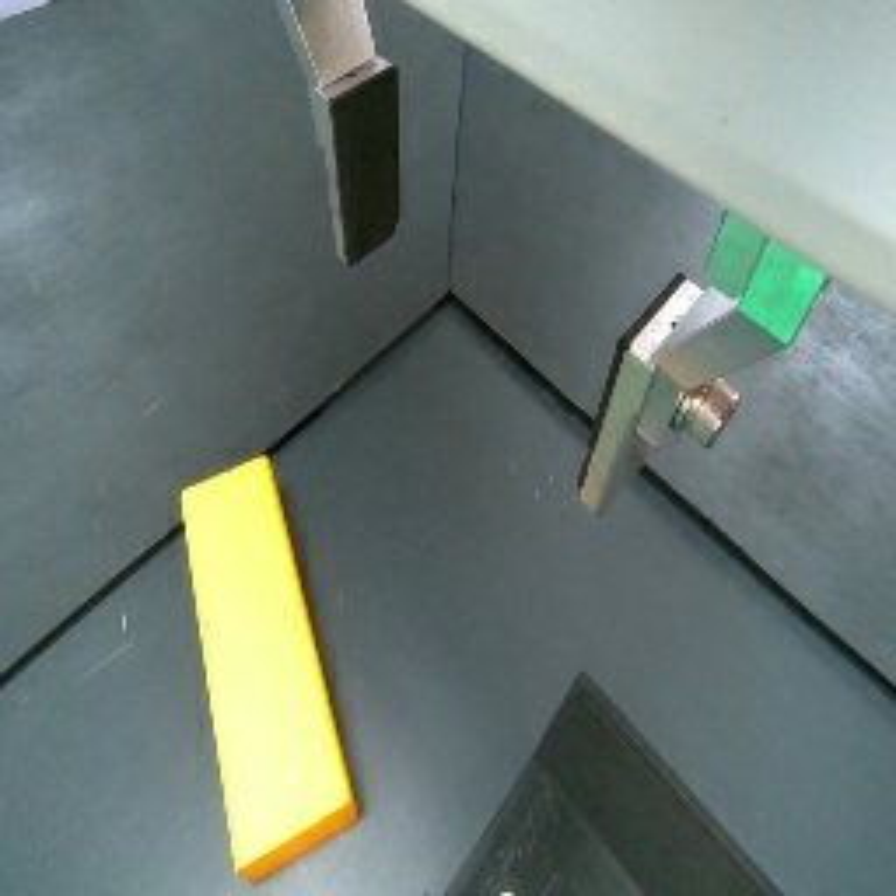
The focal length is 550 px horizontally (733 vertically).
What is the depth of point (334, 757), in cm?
23.6
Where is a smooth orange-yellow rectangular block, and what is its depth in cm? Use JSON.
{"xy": [288, 789], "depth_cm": 22.9}
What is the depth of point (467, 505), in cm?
33.2
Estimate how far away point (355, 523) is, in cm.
32.6
